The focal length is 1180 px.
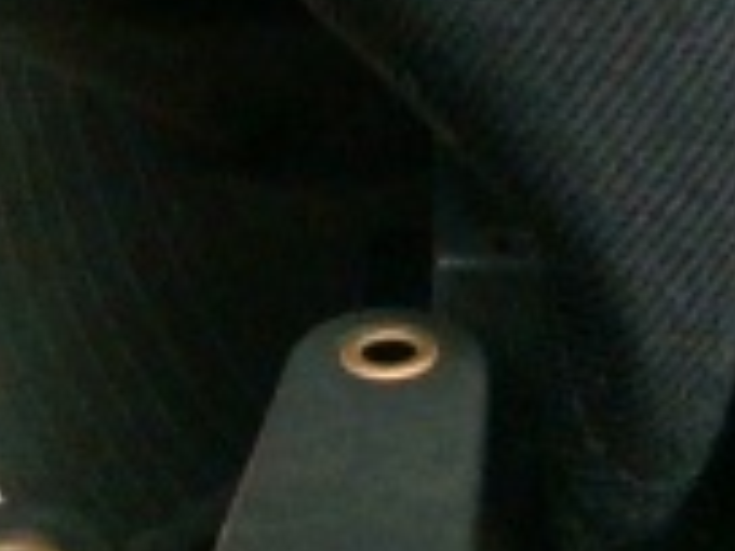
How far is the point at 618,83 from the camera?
0.071m

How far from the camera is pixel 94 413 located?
148 millimetres

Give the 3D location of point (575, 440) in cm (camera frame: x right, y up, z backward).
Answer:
(1.4, -1.1, -8.1)

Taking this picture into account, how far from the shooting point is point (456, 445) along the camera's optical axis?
70 mm

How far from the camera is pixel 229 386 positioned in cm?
14.3

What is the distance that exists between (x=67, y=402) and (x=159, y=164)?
3.1cm

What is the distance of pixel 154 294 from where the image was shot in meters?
0.147

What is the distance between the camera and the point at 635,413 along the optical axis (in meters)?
0.076

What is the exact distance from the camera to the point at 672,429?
0.251 ft

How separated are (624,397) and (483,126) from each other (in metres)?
0.020

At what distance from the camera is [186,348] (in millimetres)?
145

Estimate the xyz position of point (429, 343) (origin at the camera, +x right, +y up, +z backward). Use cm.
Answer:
(0.4, -0.4, -8.1)

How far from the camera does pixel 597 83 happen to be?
71mm

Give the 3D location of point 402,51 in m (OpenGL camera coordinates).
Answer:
(0.002, 0.014, -0.073)

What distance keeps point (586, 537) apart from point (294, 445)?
0.082 ft
